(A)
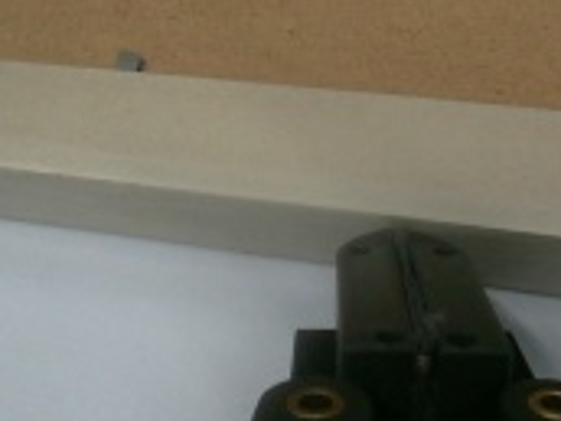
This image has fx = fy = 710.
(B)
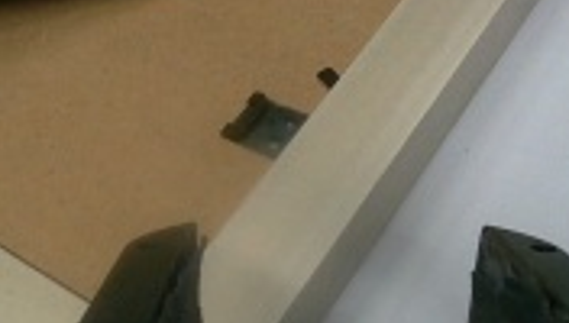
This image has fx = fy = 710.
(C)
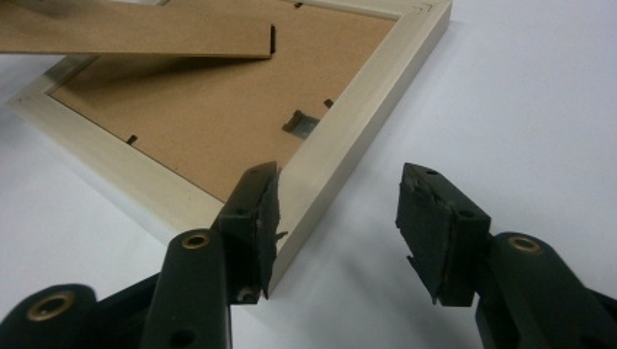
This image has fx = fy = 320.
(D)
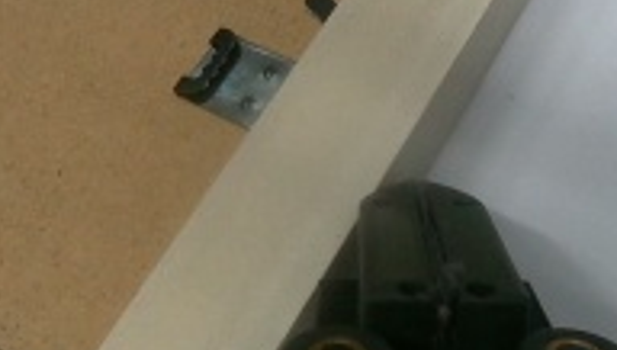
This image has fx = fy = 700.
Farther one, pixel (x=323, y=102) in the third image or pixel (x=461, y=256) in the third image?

I think pixel (x=323, y=102) in the third image.

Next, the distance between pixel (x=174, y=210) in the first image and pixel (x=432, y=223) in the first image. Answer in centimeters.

About 5.3 cm apart.

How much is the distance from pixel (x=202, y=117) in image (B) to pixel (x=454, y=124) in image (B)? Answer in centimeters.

Looks like 6.1 cm.

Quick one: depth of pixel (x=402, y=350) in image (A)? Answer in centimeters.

Approximately 7.6 cm.

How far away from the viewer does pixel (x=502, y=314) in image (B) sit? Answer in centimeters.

9.0 cm from the camera.

